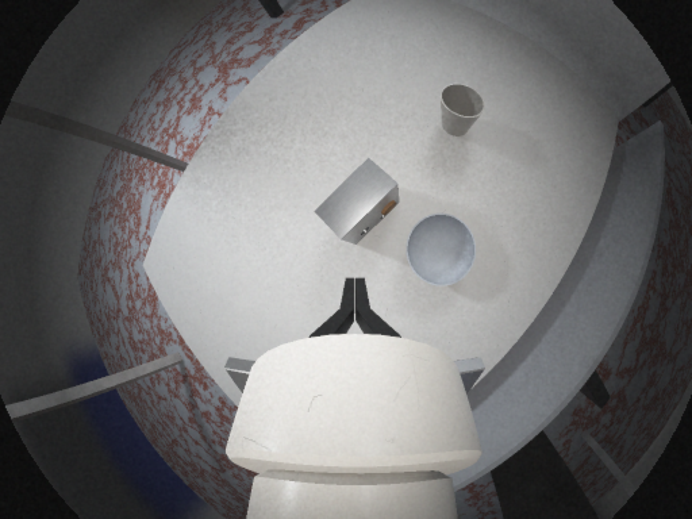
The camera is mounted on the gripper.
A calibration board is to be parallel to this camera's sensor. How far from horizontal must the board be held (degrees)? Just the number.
14

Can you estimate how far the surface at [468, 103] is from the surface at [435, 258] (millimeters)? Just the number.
329

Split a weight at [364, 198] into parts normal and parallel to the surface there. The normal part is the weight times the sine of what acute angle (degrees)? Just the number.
90

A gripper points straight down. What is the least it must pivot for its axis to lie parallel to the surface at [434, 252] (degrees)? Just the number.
90

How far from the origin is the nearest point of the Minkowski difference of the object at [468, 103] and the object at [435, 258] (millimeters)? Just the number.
179

